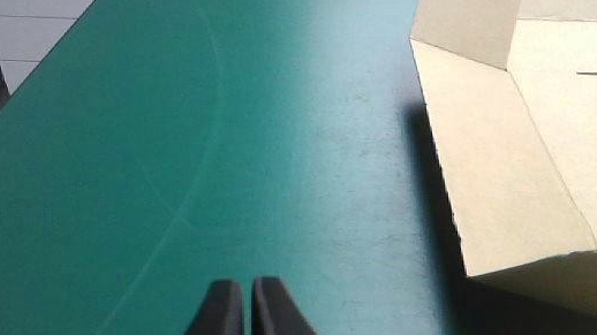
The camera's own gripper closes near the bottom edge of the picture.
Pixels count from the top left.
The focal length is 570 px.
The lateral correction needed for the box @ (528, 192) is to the right.
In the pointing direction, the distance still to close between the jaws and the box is 23.5 centimetres.
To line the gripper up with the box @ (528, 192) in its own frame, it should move 18.3 centimetres right and 7.1 centimetres down.
